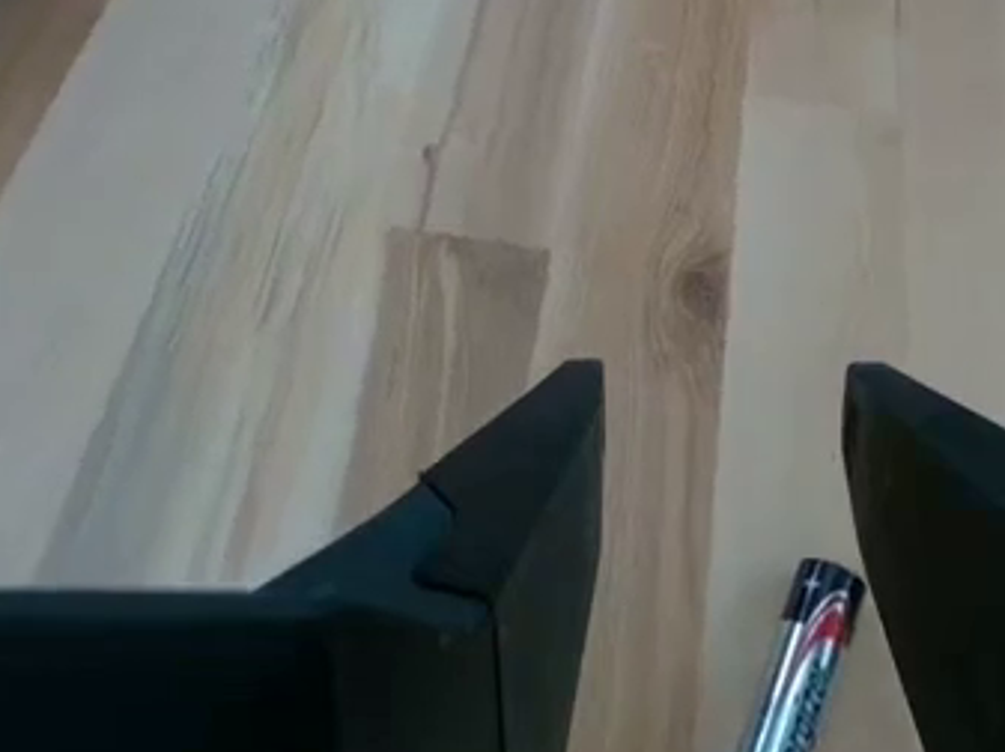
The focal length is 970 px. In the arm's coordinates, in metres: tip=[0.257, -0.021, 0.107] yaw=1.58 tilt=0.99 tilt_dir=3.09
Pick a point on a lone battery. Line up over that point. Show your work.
Lone battery: pixel (788, 660)
Going straight down, the gripper lands at: (647, 650)
Error right in the picture ≈ 0.027 m
Error up in the picture ≈ -0.002 m
Picture right, in the arm's axes = (cos(yaw), sin(yaw)) = (cos(1.58), sin(1.58)) = (-0.009, 1.000)
Picture up, in the arm's axes = (-sin(yaw), cos(yaw)) = (-1.000, -0.009)
Move = error right · picture right + error up · picture up = 0.027 · (-0.009, 1.000) + (-0.002) · (-1.000, -0.009) = (0.002, 0.027) m
Target = tip + move = (0.257, -0.021) + (0.002, 0.027) = (0.259, 0.006) m
Distance to move = √(0.002² + 0.027²) = 0.027 m
Already lined up (within 0.02 m)? 0.027 ≥ 0.02, so no
